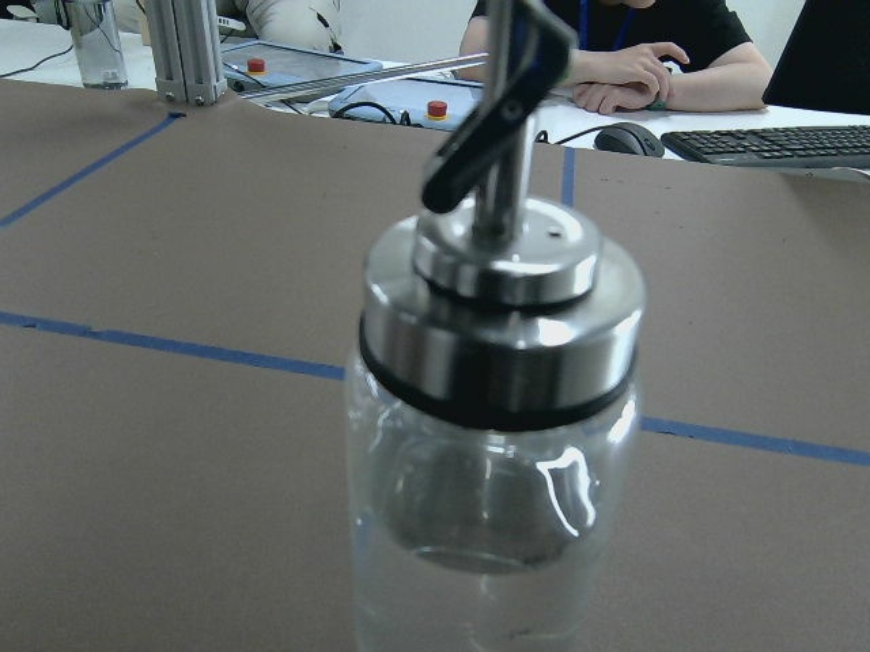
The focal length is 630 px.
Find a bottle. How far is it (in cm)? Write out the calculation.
Location: (91, 67)
Edges: (74, 48), (118, 39)
Apparent size = √((118 - 74)² + (48 - 39)²) = 45 px
Physical size ≈ 6.7 cm
Distance = focal length · physical size / apparent size = 630 · 6.7 / 45 = 93.8 cm
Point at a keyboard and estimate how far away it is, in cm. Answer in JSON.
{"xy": [775, 146], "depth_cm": 95.6}
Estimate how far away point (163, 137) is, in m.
0.597
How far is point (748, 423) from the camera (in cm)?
32.8
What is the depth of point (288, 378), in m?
0.333
